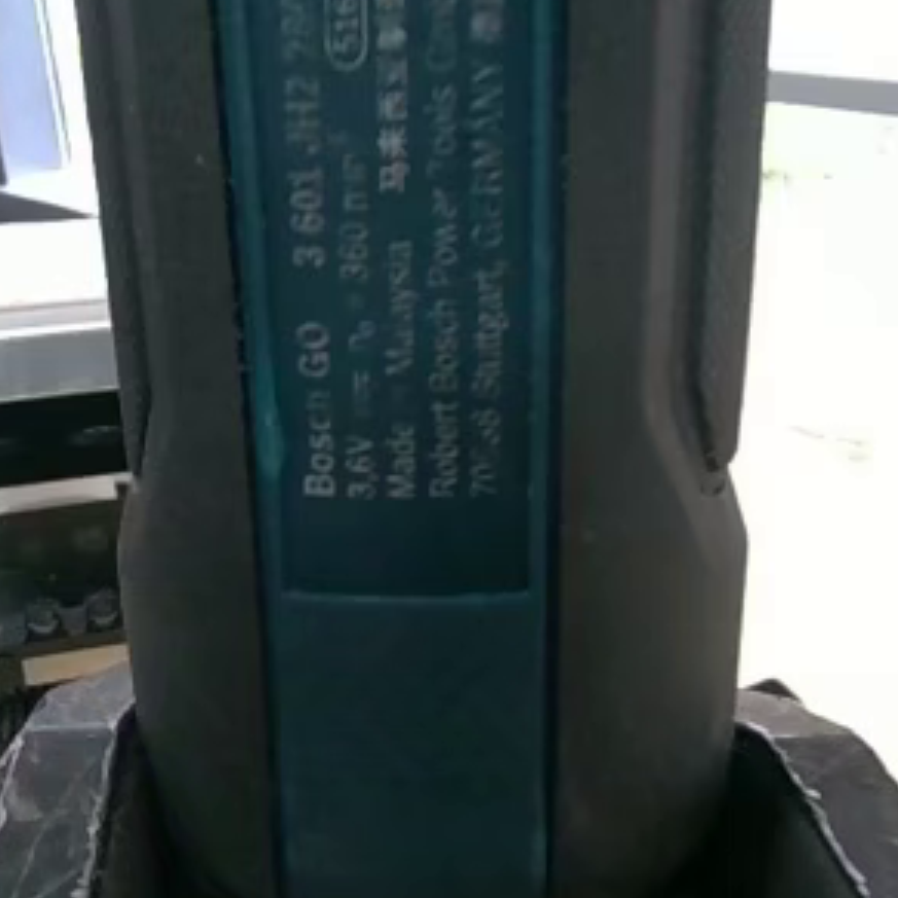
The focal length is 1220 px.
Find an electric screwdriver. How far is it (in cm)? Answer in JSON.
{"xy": [424, 81], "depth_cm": 5.6}
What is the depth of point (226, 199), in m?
0.059
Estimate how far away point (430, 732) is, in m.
0.064
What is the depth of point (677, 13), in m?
0.057
